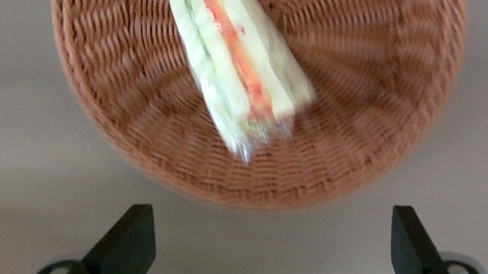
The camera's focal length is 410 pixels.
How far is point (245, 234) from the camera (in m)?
0.413
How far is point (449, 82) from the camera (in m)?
0.295
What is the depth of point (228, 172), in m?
0.346
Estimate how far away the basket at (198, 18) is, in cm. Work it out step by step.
Real span ≈ 28.8 cm
Edges: (53, 18), (464, 18)
Span in the image = 464 − 53 = 411 px
Depth = focal length × real span / span in the image = 410 × 28.8 / 411 = 28.7 cm
